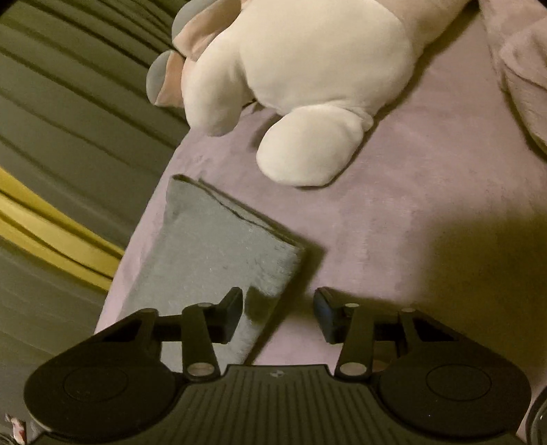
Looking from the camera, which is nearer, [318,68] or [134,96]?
[318,68]

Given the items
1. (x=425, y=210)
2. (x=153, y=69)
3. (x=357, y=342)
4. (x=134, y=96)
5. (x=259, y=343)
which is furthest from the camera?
(x=134, y=96)

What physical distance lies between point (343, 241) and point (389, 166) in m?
0.055

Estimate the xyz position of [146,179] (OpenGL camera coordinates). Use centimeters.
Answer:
(-62.9, 22.0, -116.3)

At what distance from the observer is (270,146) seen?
169mm

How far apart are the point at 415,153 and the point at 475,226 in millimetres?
59

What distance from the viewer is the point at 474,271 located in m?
0.087

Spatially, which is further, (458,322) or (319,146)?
(319,146)

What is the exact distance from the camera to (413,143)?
13.7 centimetres

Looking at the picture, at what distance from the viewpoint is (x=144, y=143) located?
111.5 centimetres

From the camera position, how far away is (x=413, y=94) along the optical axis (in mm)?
152

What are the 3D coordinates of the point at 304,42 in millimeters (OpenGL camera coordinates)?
(18, 111, -130)

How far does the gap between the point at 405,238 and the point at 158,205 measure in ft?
1.587

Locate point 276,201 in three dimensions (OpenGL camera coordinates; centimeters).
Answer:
(0.3, 1.6, -20.2)

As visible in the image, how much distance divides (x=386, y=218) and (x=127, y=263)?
0.560 meters

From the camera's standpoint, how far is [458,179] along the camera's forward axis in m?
0.109

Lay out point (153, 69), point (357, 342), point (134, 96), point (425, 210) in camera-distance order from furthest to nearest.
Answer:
point (134, 96) → point (153, 69) → point (425, 210) → point (357, 342)

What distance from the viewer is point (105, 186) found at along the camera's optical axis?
1048mm

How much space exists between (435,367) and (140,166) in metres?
1.323

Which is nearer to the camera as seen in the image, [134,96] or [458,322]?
[458,322]

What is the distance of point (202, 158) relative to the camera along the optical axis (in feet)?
1.357

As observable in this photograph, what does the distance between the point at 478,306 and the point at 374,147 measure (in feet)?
0.383

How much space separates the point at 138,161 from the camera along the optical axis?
3.673ft
